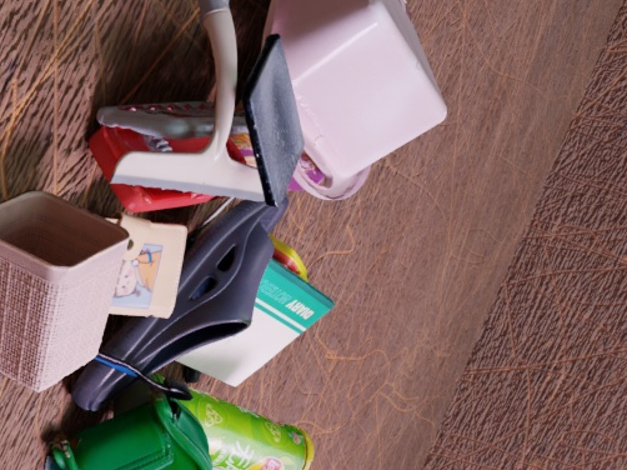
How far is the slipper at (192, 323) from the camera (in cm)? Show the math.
Edge pixels: (285, 197), (98, 412)
True size across the line of sight ≈ 25.8 cm
Size in the image = √((285 - 98)² + (412 - 197)²) = 285 px
Focal length ≈ 1150 px
Distance = focal length × true size / size in the image = 1150 × 25.8 / 285 = 104.1 cm
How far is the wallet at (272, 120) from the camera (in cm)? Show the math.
Edge pixels: (278, 34), (268, 205)
True size across the line of sight ≈ 13.4 cm
Size in the image = √((278 - 268)² + (205 - 34)²) = 171 px
Distance = focal length × true size / size in the image = 1150 × 13.4 / 171 = 90.1 cm
